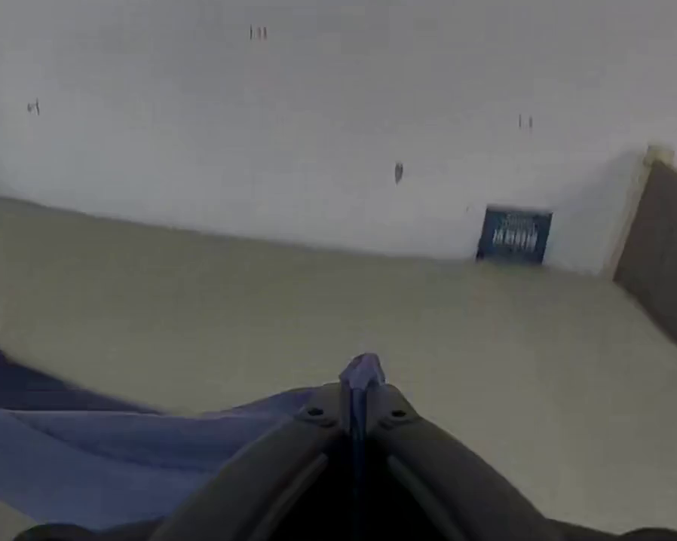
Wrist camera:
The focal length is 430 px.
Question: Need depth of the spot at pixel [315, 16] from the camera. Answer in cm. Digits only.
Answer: 77.2

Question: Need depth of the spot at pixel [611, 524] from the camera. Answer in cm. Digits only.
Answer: 39.1

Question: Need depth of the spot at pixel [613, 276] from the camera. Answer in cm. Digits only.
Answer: 92.6

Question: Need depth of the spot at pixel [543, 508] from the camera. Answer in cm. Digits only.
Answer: 42.8

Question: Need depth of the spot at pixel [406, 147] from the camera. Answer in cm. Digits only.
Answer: 90.7

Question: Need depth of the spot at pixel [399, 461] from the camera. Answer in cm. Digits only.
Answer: 8.0

